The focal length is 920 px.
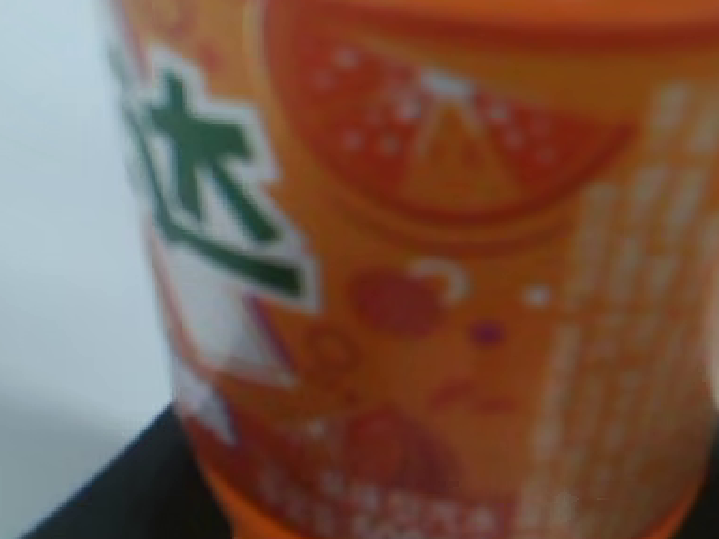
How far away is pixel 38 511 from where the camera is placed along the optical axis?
0.677 ft

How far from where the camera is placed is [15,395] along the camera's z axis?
0.736 feet

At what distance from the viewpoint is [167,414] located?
109 mm

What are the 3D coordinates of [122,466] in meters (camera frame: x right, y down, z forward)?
(-0.024, 0.020, 0.098)

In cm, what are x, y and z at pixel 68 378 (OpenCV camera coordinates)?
(-6.9, 2.5, 22.9)

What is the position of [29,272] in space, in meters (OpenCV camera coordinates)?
(-0.085, 0.000, 0.247)

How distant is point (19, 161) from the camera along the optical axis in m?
0.272

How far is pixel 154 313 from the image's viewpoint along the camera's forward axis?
0.242m

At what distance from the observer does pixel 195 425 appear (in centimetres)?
10.6

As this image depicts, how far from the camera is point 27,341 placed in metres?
0.234

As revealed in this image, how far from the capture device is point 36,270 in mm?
248

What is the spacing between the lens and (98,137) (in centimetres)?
28.1
